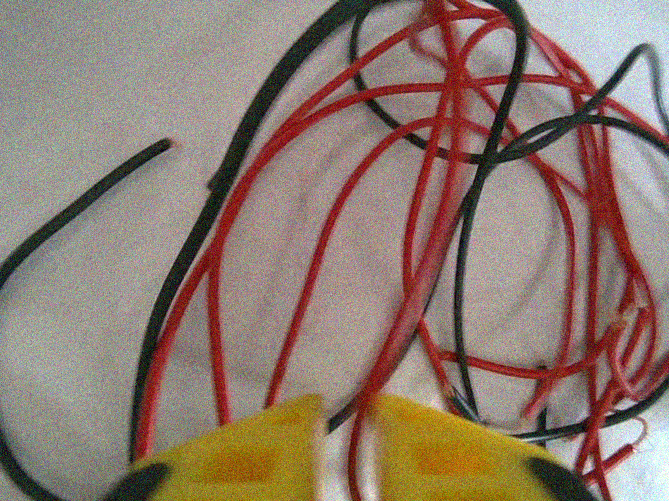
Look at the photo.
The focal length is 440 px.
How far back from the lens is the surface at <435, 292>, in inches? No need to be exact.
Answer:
6 in
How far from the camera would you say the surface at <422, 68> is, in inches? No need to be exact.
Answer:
6 in
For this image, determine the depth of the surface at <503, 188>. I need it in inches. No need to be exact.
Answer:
6 in
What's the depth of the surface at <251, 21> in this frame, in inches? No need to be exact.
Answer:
6 in
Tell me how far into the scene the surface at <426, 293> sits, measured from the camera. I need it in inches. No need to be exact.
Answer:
6 in
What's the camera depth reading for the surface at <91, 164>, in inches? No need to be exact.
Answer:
5 in
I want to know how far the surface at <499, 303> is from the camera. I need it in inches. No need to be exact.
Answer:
6 in
